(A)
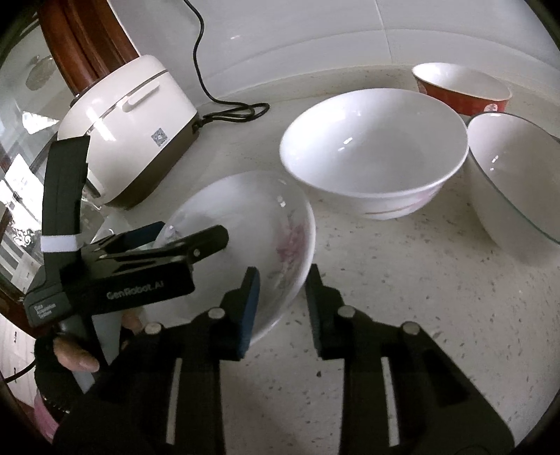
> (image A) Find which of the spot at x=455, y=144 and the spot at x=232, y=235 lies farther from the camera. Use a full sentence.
Between the spot at x=455, y=144 and the spot at x=232, y=235, the greater distance from the camera belongs to the spot at x=232, y=235.
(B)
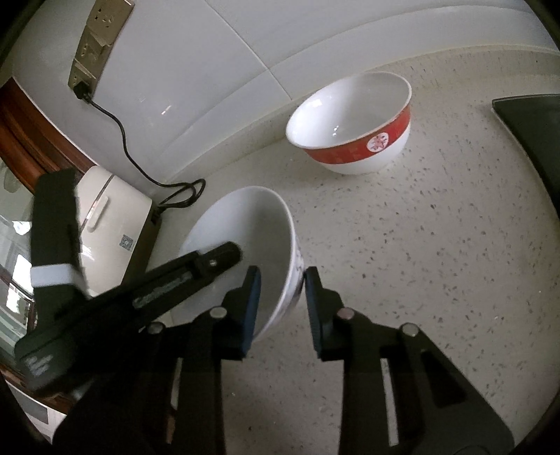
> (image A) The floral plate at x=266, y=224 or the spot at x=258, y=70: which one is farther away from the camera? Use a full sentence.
Comparing how far the floral plate at x=266, y=224 and the spot at x=258, y=70 are from the camera, the farther is the spot at x=258, y=70.
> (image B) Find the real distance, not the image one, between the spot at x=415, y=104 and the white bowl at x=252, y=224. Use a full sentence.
As the crow flies, the spot at x=415, y=104 to the white bowl at x=252, y=224 is 213 mm.
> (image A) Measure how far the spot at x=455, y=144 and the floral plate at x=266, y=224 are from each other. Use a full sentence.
Measured point to point, the spot at x=455, y=144 and the floral plate at x=266, y=224 are 143 mm apart.
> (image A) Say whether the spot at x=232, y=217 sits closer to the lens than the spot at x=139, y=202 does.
yes
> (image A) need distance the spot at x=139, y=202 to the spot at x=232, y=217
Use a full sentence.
distance from the spot at x=139, y=202 to the spot at x=232, y=217 is roughly 250 mm
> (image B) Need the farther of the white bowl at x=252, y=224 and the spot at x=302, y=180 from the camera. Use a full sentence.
Comparing the spot at x=302, y=180 and the white bowl at x=252, y=224, the more distant object is the spot at x=302, y=180.
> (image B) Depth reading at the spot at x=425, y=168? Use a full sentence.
Measured from the camera, the spot at x=425, y=168 is 138 mm away.
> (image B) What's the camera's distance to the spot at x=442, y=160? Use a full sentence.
The z-distance from the camera to the spot at x=442, y=160 is 131 mm.
